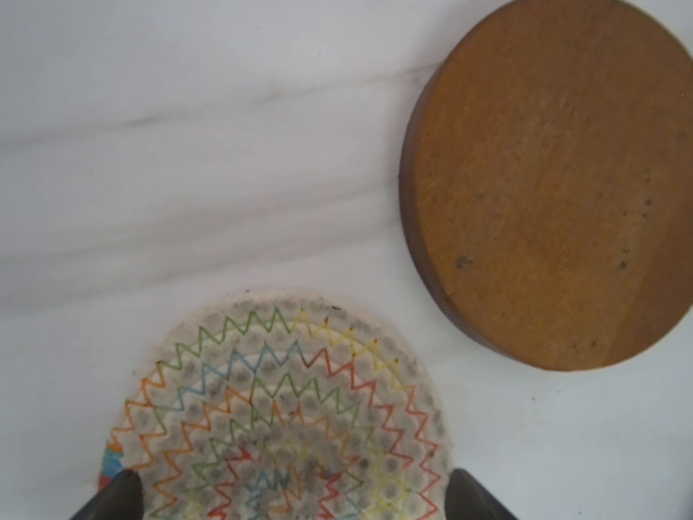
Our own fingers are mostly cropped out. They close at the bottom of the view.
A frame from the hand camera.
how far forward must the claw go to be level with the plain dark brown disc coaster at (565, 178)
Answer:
1.7 inches.
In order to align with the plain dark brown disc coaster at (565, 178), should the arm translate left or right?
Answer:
Right.
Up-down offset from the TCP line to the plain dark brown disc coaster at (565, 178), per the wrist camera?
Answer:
2.7 inches up.
